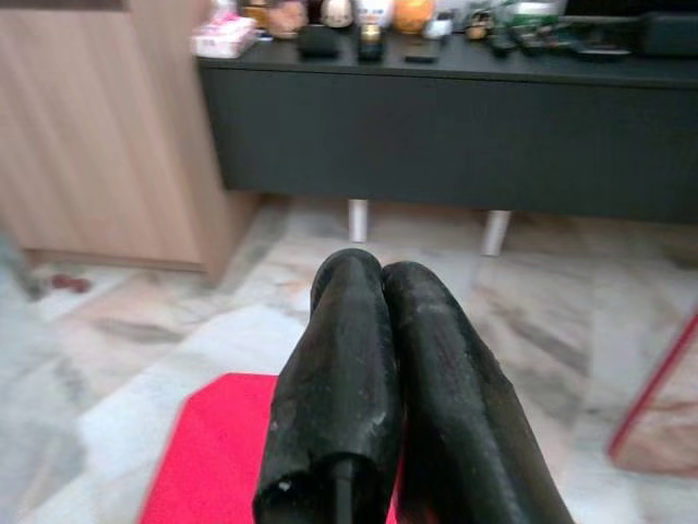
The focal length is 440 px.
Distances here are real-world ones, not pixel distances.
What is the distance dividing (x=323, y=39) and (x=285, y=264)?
59.0 cm

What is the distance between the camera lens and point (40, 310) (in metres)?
1.100

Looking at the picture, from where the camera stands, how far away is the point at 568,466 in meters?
0.820

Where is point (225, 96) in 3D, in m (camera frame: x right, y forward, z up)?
(-0.273, 0.989, 0.369)

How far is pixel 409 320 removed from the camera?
70mm

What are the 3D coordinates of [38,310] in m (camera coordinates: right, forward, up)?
(-0.776, 1.100, -0.131)

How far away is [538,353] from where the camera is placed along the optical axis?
1.007 m

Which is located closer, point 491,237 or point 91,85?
point 91,85

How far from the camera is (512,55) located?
95.2 centimetres

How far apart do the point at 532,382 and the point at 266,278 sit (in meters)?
0.709

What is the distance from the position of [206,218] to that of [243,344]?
1.051 feet

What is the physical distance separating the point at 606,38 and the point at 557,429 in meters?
0.873

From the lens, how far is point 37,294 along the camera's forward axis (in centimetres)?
114.7

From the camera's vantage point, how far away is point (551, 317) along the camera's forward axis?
108.9 cm

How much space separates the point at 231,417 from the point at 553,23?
3.835 feet

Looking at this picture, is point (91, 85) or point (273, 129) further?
point (273, 129)

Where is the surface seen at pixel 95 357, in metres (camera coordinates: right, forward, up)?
(-0.572, 0.995, -0.226)

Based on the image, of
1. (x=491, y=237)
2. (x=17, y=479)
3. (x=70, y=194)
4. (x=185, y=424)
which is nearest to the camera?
(x=185, y=424)

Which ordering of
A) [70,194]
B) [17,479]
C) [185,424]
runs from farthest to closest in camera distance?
[70,194] > [17,479] > [185,424]

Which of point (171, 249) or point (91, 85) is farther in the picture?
point (171, 249)

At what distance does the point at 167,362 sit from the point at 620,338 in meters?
1.062

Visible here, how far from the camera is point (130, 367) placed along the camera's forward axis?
3.201 ft

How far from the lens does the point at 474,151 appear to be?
38.90 inches
